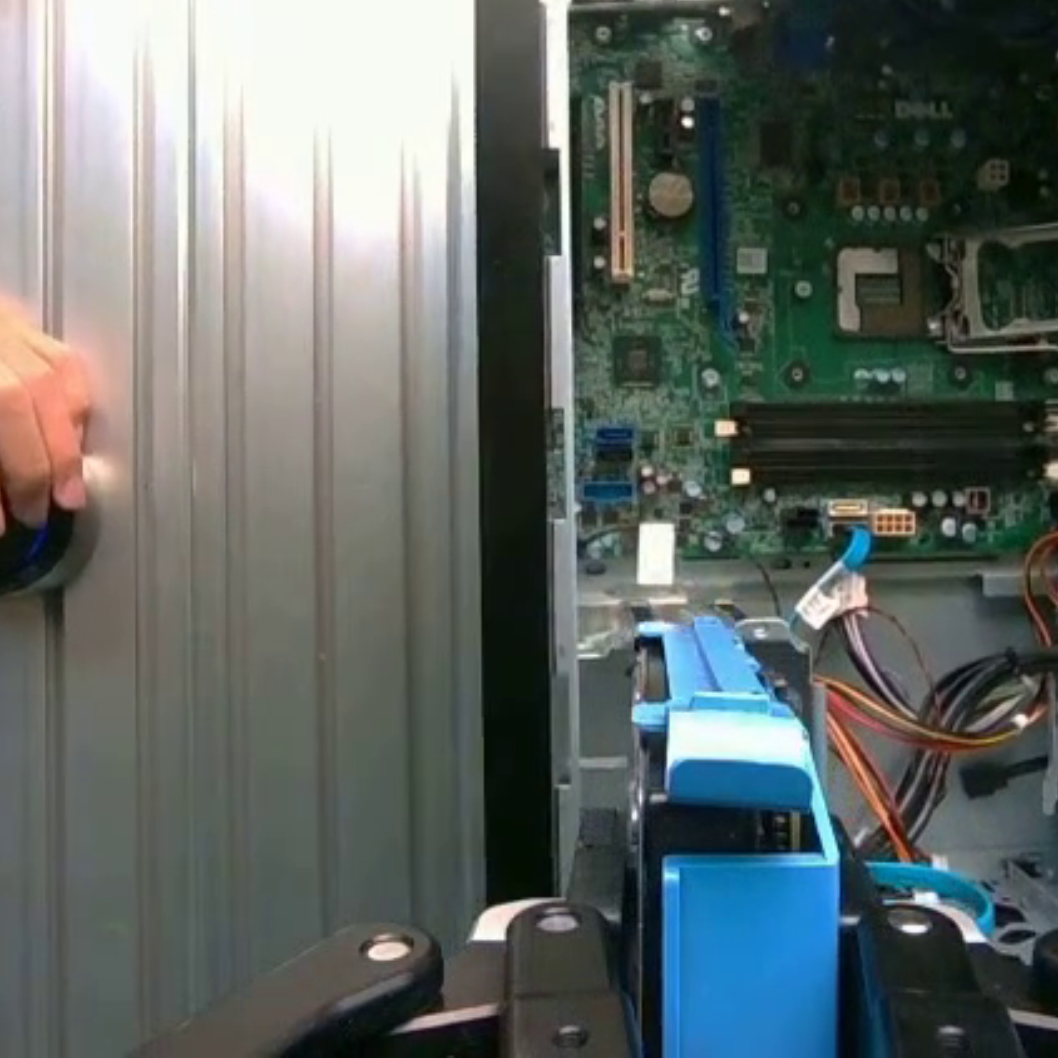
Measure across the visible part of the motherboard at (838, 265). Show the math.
Actual size ~ 21.2 cm
Edge pixels: (837, 59), (841, 528)
Apparent size = sqrt((841 - 837)**2 + (528 - 59)**2) = 469 px
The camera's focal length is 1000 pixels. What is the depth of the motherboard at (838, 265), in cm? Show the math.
Distance = focal length * actual size / apparent size = 1000 * 21.2 / 469 = 45.2 cm
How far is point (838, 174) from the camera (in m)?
0.45
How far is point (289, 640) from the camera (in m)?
0.44
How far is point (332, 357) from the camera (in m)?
0.45
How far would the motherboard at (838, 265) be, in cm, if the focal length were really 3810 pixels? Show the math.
Distance = focal length * actual size / apparent size = 3810 * 21.2 / 469 = 172.2 cm
